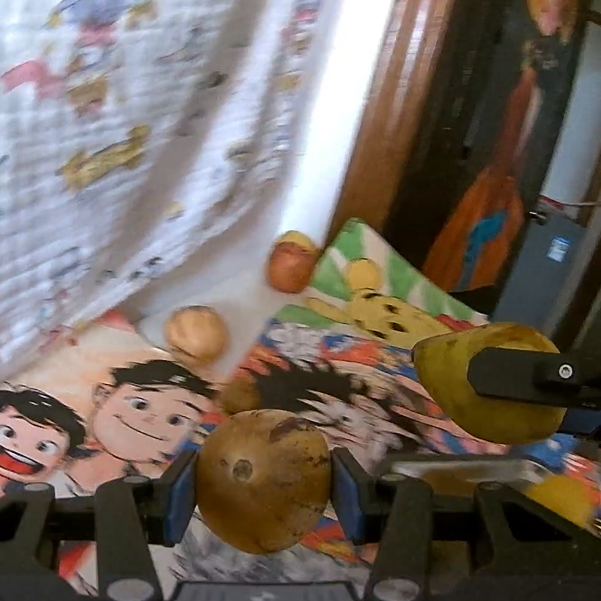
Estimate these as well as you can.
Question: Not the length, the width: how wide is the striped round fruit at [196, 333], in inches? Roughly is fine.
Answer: 2

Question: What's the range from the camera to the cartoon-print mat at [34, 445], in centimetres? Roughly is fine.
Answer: 25

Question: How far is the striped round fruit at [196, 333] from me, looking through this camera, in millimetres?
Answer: 352

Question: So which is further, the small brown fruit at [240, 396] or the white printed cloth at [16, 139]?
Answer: small brown fruit

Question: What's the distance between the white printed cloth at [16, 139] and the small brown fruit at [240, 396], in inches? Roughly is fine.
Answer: 10

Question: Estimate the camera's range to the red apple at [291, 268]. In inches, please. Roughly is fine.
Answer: 21

